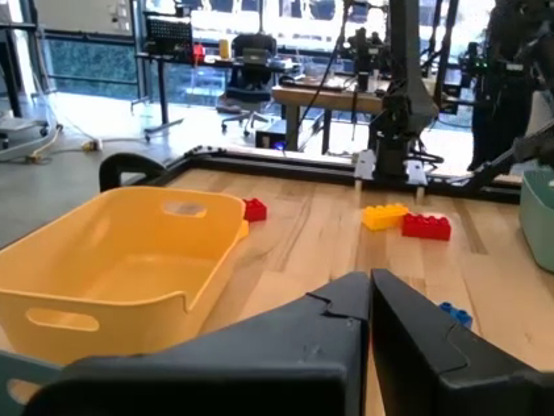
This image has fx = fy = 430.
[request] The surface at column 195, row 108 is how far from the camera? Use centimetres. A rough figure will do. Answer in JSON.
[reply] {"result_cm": 481}
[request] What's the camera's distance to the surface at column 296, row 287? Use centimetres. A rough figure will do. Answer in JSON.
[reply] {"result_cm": 44}
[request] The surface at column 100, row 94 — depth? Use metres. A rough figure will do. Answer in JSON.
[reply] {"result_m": 4.96}
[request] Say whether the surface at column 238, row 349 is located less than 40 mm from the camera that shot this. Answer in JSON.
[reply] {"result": false}
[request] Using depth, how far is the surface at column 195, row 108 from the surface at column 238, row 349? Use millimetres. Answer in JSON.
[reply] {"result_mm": 4956}
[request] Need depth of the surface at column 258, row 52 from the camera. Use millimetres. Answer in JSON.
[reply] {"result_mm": 3860}
